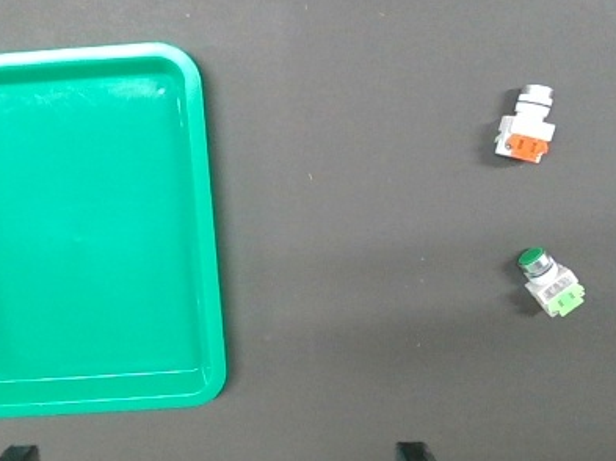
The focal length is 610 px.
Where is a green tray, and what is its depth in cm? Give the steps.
Pixel: (57, 162)
Edge pixels: (44, 51), (75, 413)
Size in pixels = √((75 - 44)² + (413 - 51)²) = 363 px
True size ≈ 33.3 cm
Depth = focal length · true size / size in pixels = 610 · 33.3 / 363 = 56.0 cm
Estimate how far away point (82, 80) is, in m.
0.536
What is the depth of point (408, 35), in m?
0.528
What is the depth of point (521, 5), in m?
0.522
